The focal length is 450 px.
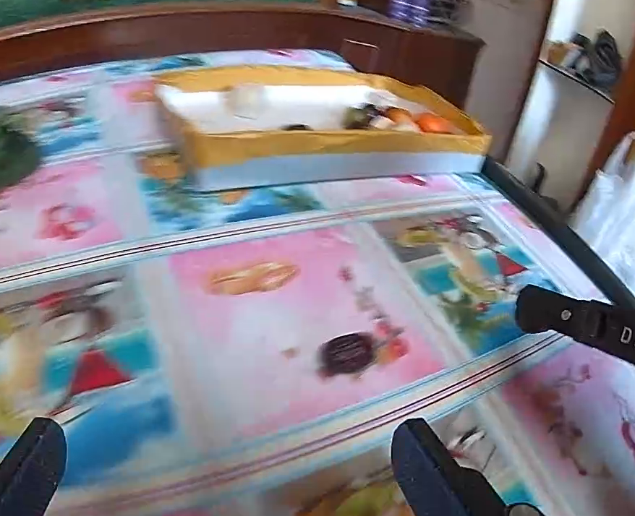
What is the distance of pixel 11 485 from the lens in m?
0.064

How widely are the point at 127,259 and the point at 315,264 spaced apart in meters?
0.117

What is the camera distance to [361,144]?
0.347m

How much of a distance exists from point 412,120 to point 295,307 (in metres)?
0.292

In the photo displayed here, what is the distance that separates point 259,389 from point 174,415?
42mm

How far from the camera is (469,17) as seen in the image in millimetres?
1506

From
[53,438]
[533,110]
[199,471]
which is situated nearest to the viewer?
[53,438]

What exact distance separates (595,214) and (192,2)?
3.976 feet

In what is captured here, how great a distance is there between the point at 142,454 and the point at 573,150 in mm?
1460

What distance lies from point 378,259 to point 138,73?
37.6cm

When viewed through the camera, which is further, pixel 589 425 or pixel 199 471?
pixel 589 425

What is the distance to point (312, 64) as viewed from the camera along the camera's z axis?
557mm

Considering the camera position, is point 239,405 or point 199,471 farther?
point 239,405

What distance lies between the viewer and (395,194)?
0.368m

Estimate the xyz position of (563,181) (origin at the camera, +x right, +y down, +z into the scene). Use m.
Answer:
(0.830, -0.266, 1.306)

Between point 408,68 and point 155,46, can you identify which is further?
point 408,68

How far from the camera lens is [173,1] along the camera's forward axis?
1.103 m

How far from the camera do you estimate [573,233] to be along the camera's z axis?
37.7 cm

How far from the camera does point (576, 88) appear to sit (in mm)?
1120

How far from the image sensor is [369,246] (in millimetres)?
304

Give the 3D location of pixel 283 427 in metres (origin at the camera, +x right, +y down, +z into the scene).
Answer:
(-0.014, 0.076, 0.191)

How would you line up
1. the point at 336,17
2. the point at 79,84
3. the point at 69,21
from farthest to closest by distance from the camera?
the point at 336,17 > the point at 69,21 > the point at 79,84

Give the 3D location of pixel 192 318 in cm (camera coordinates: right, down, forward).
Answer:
(-6.6, 3.2, 22.9)
